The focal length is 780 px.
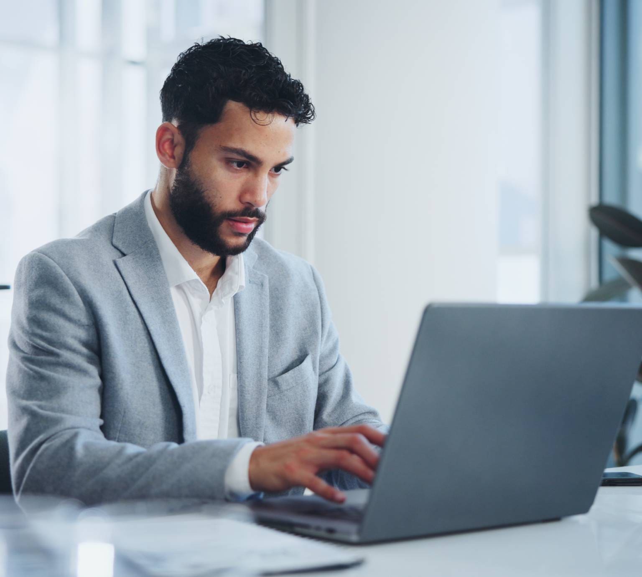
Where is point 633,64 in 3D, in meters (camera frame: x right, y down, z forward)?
(1.53, -1.10, 3.82)

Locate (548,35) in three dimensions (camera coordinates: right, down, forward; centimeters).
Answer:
(118, -131, 405)

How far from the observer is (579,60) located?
403 centimetres

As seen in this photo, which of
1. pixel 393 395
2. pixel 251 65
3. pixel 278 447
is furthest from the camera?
pixel 393 395

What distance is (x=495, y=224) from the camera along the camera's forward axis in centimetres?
339

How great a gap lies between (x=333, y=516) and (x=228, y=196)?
0.82 metres

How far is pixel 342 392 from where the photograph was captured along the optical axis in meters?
1.63

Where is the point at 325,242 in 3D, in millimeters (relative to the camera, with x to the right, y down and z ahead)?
(17, -177, 3023)

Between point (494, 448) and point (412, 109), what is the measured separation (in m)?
2.49

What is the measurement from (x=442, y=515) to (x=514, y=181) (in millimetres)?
3430

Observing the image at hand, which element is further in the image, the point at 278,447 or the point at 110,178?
the point at 110,178

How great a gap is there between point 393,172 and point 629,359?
2.25m

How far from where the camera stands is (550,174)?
408 cm

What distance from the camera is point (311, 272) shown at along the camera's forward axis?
1729 millimetres

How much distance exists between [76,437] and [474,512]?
0.56 meters

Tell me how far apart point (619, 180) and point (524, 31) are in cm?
92

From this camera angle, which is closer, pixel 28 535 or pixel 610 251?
pixel 28 535

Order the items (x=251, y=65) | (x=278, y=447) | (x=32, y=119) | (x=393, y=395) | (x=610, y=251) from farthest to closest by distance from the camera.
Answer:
(x=610, y=251) > (x=393, y=395) > (x=32, y=119) > (x=251, y=65) > (x=278, y=447)

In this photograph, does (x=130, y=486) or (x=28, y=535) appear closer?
(x=28, y=535)

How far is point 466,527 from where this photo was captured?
0.86 metres

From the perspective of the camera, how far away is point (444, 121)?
10.6ft

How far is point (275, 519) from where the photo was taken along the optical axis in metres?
0.86

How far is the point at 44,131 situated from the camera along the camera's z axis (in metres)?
2.67
